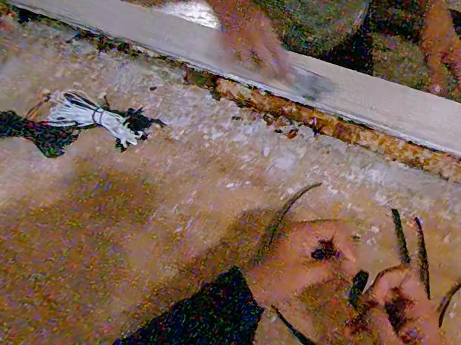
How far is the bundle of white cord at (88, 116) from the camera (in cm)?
54.7
